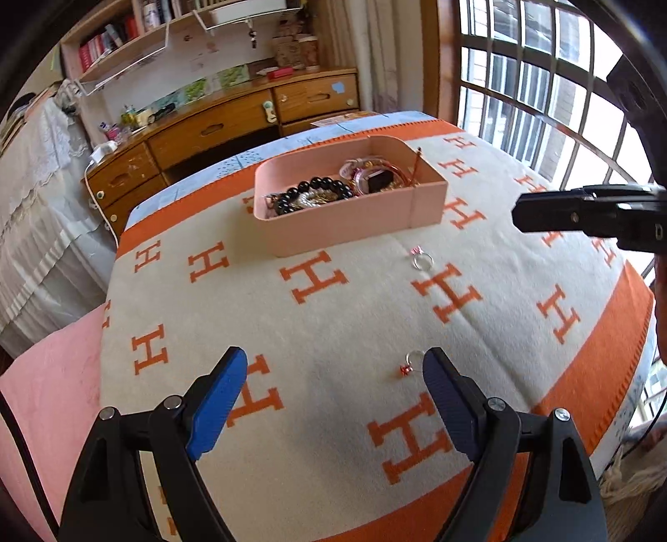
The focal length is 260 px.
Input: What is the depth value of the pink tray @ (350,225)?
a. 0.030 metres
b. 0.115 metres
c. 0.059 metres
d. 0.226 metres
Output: d. 0.226 metres
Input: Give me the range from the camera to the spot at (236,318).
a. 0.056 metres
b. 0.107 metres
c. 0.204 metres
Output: c. 0.204 metres
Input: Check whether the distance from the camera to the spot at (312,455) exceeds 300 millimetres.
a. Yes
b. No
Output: b. No
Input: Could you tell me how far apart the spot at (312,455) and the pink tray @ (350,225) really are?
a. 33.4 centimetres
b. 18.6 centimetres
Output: b. 18.6 centimetres
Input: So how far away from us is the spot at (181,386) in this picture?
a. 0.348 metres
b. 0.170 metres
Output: b. 0.170 metres
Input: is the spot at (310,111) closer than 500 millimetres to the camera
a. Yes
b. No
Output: b. No
